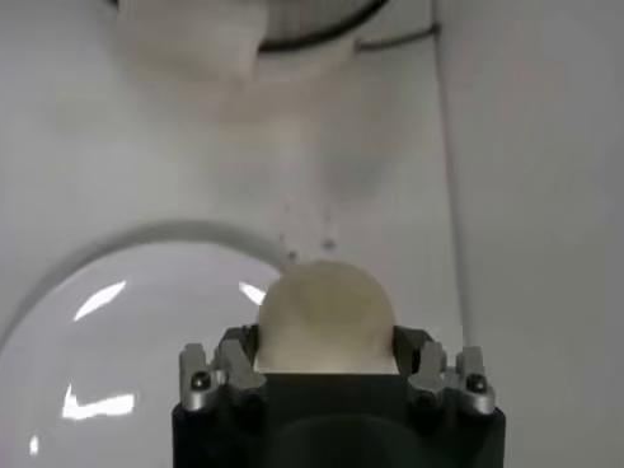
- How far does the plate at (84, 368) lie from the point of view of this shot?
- 35.0 centimetres
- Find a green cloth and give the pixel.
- I don't see a green cloth.
